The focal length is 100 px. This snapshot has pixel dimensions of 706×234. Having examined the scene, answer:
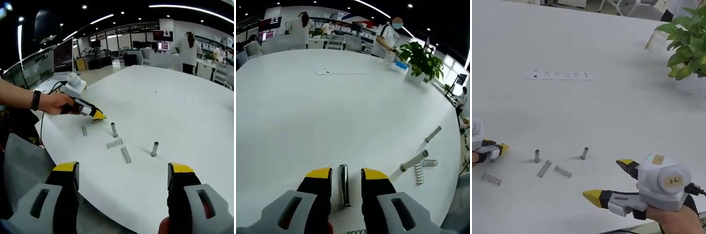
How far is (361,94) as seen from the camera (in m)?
0.296

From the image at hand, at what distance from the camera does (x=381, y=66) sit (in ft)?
2.338

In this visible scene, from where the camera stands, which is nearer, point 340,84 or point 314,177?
point 314,177

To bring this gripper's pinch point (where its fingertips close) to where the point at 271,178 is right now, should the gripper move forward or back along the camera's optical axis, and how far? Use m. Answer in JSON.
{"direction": "back", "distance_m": 0.024}

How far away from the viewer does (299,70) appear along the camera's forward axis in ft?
1.072

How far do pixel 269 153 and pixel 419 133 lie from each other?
341mm

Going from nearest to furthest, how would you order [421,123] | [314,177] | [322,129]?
[314,177] → [322,129] → [421,123]

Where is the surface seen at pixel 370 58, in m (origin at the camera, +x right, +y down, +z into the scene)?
(0.174, -0.558, 0.869)

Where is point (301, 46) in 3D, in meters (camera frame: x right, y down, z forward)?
(-0.546, -0.771, 0.821)

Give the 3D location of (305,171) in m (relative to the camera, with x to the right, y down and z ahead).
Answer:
(-0.064, 0.074, 0.115)

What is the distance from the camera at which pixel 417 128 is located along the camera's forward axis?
0.848ft

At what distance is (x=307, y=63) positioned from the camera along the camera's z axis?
400mm

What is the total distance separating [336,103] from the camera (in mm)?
236

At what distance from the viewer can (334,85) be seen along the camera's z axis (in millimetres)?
293

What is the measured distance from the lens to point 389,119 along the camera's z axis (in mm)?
247

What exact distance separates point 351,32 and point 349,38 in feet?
11.068

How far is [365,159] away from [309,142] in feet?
0.307

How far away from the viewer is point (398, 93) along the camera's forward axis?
39.7cm

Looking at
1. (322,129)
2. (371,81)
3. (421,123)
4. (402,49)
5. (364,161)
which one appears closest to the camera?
(364,161)

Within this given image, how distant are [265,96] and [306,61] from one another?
12.72 inches

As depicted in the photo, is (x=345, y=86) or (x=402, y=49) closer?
(x=345, y=86)

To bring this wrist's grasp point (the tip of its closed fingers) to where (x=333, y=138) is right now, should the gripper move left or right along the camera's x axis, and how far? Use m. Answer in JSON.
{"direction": "left", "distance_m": 0.031}

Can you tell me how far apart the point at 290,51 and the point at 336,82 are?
2.097 ft

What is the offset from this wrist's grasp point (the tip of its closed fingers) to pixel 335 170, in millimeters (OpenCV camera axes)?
(-23, 11, 17)

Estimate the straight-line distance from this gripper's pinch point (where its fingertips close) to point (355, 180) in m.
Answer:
0.029

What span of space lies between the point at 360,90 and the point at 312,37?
141.23 inches
